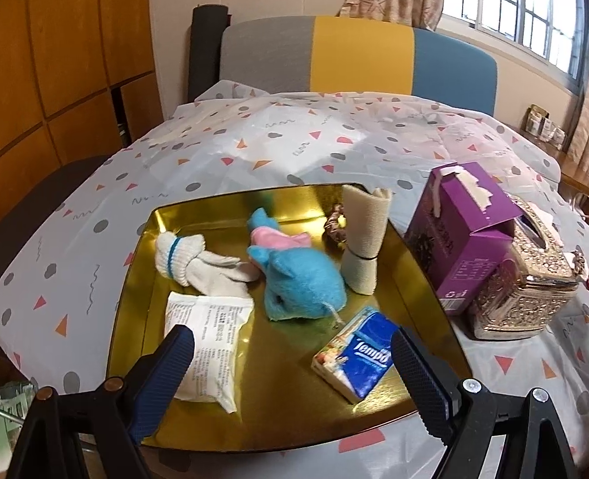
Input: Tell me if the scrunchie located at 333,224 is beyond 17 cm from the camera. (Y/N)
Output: Y.
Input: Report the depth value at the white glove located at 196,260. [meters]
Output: 0.264 m.
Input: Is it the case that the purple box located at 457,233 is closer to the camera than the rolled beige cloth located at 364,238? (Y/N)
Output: Y.
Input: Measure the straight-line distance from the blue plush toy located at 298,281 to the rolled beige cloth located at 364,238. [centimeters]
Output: 7.6 cm.
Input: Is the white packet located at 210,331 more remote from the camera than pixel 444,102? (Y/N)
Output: N.
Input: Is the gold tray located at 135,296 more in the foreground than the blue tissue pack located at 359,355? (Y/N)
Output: N.
